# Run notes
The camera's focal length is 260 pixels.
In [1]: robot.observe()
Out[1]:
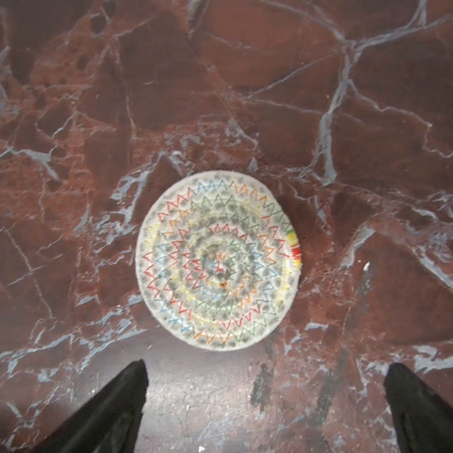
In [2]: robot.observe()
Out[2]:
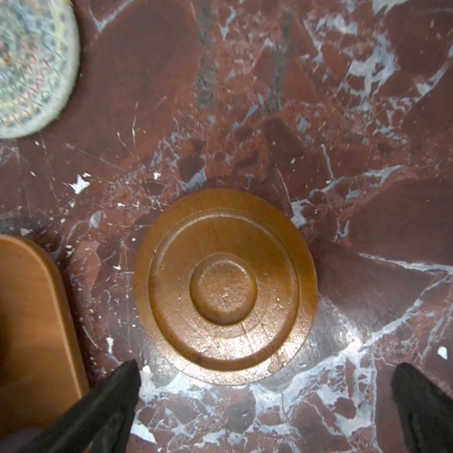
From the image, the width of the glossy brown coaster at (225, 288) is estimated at 11 cm.
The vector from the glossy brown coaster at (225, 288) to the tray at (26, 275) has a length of 13 cm.
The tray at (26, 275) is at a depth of 17 cm.
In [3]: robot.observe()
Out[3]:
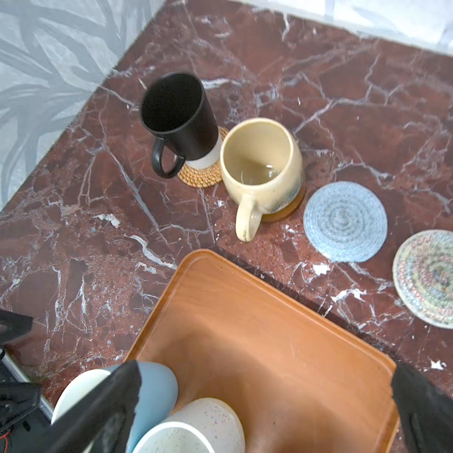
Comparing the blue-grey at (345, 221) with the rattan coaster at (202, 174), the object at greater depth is the rattan coaster.
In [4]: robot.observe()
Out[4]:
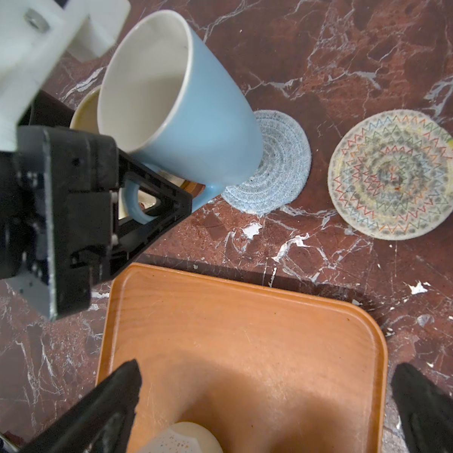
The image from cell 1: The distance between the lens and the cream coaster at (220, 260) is 16 cm.
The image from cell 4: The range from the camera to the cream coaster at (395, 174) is 22 cm.
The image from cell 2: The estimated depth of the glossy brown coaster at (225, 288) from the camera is 16 cm.
